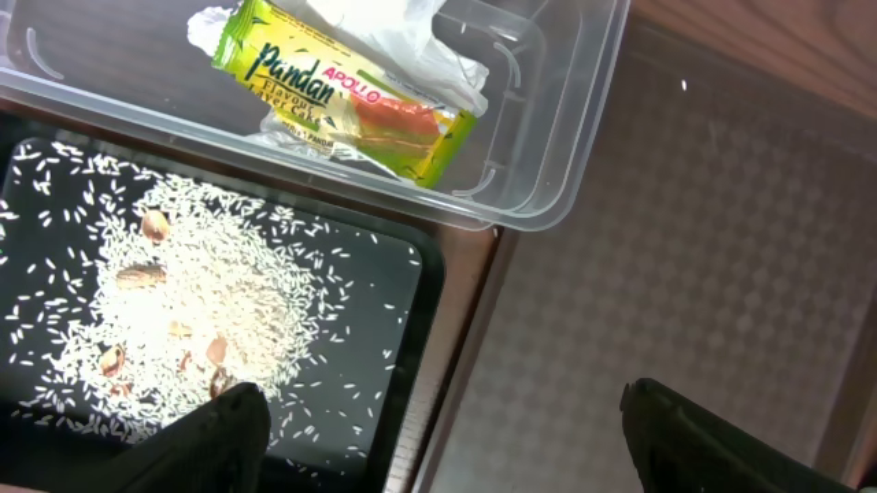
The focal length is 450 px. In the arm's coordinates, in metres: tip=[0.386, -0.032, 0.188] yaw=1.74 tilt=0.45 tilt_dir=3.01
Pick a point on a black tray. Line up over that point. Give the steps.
Black tray: pixel (395, 291)
Spot straight below the gripper: (397, 291)
Gap right in the picture ≈ -0.001 m
Gap up in the picture ≈ 0.001 m
Picture right, in the arm's axes = (cos(yaw), sin(yaw)) = (cos(1.74), sin(1.74)) = (-0.168, 0.986)
Picture up, in the arm's axes = (-sin(yaw), cos(yaw)) = (-0.986, -0.168)
Move = gap right × picture right + gap up × picture up = -0.001 × (-0.168, 0.986) + 0.001 × (-0.986, -0.168) = (-0.001, -0.001) m
Target = tip + move = (0.386, -0.032) + (-0.001, -0.001) = (0.385, -0.033) m
Length of the move = √((-0.001)² + (-0.001)²) = 0.001 m
Lined up to begin with (within 0.02 m)? 0.001 < 0.02, so yes
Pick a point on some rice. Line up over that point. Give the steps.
Rice: pixel (193, 301)
Spot straight below the gripper: (397, 291)
Gap right in the picture ≈ -0.125 m
Gap up in the picture ≈ -0.005 m
Picture right, in the arm's axes = (cos(yaw), sin(yaw)) = (cos(1.74), sin(1.74)) = (-0.168, 0.986)
Picture up, in the arm's axes = (-sin(yaw), cos(yaw)) = (-0.986, -0.168)
Move = gap right × picture right + gap up × picture up = -0.125 × (-0.168, 0.986) + (-0.005) × (-0.986, -0.168) = (0.026, -0.122) m
Target = tip + move = (0.386, -0.032) + (0.026, -0.122) = (0.412, -0.154) m
Length of the move = √(0.026² + (-0.122)²) = 0.125 m
Lined up to begin with (within 0.02 m)? 0.125 ≥ 0.02, so no
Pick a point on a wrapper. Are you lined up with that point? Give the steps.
Wrapper: pixel (344, 96)
Spot straight below the gripper: (397, 291)
Gap right in the picture ≈ -0.031 m
Gap up in the picture ≈ 0.114 m
Picture right, in the arm's axes = (cos(yaw), sin(yaw)) = (cos(1.74), sin(1.74)) = (-0.168, 0.986)
Picture up, in the arm's axes = (-sin(yaw), cos(yaw)) = (-0.986, -0.168)
Move = gap right × picture right + gap up × picture up = -0.031 × (-0.168, 0.986) + 0.114 × (-0.986, -0.168) = (-0.107, -0.050) m
Target = tip + move = (0.386, -0.032) + (-0.107, -0.050) = (0.279, -0.082) m
Length of the move = √((-0.107)² + (-0.050)²) = 0.118 m
Lined up (within 0.02 m)? 0.118 ≥ 0.02, so no
